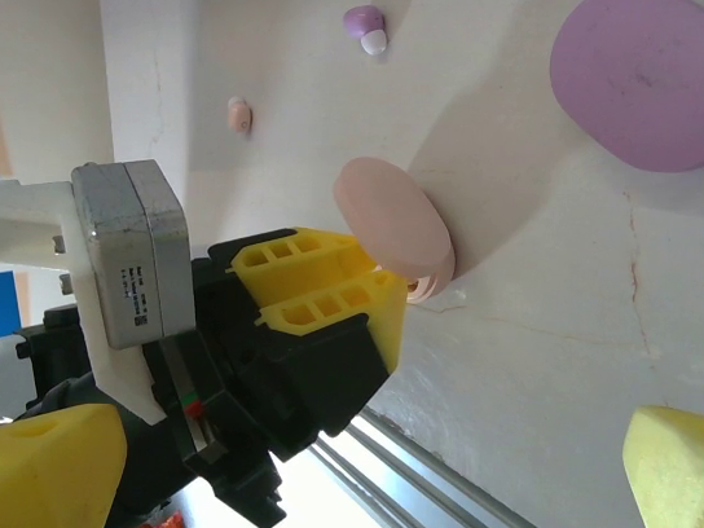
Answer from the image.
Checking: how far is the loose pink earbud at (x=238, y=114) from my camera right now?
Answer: 35.9 centimetres
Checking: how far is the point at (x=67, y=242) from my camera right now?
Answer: 13.0 centimetres
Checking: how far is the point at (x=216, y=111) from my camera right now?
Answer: 40.7 centimetres
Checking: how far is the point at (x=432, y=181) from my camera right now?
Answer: 23.4 centimetres
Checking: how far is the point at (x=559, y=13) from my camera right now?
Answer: 17.3 centimetres
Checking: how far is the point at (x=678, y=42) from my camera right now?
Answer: 12.4 centimetres
